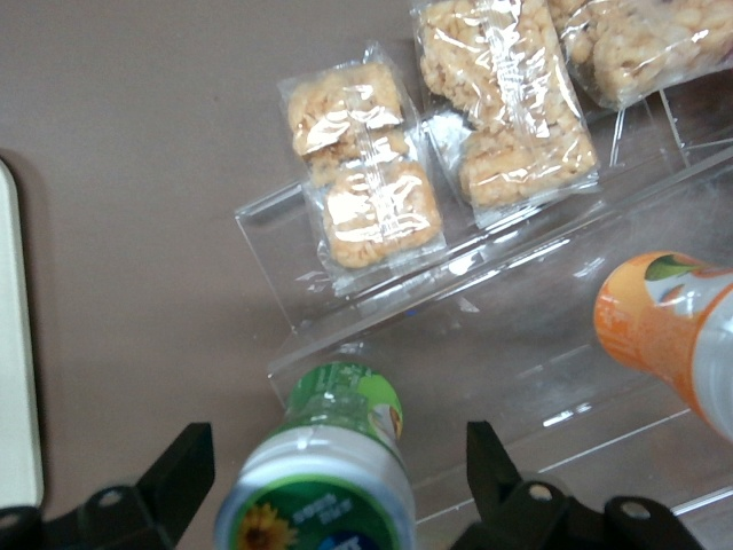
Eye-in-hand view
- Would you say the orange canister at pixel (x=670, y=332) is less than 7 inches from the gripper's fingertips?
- Yes
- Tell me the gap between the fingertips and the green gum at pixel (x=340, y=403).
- The green gum at pixel (x=340, y=403) lies roughly 1.0 centimeters from the fingertips.
